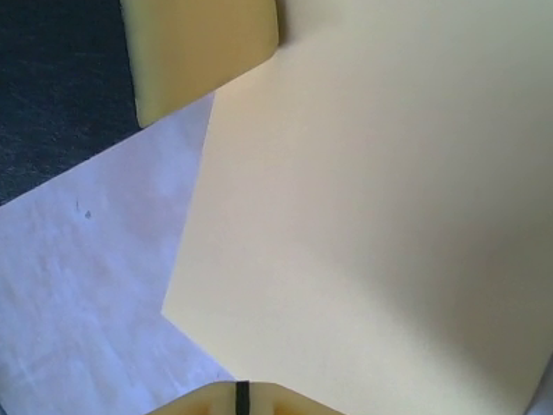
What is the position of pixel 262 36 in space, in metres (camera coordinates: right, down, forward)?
(-0.003, -0.037, 0.118)

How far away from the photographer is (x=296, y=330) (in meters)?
0.136

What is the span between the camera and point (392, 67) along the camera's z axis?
105 mm

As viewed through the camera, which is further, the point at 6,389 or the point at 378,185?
the point at 6,389

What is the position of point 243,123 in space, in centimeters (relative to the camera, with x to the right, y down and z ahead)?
(-0.9, -2.1, 13.8)

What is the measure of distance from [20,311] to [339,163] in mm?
245

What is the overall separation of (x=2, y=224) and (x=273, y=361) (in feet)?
0.718

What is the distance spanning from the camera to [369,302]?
0.118m

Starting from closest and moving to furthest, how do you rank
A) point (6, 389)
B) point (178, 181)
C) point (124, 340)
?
point (178, 181) < point (124, 340) < point (6, 389)

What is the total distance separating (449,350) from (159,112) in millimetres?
71

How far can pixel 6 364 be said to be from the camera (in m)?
0.333

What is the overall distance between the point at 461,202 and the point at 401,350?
3.4 cm

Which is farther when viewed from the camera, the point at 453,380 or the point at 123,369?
the point at 123,369

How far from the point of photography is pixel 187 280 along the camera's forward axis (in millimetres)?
168

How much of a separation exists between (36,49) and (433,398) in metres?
0.100

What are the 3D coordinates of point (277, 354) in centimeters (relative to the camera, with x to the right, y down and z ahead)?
(0.0, 3.8, 14.3)

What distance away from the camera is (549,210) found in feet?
0.293

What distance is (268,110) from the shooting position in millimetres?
131

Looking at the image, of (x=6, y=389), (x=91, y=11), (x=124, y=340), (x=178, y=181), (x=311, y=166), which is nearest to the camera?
(x=91, y=11)

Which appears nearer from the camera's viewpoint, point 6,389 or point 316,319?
point 316,319

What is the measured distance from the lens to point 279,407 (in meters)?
0.082

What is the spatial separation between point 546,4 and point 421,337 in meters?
0.063

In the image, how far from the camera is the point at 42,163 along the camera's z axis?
9.9 centimetres
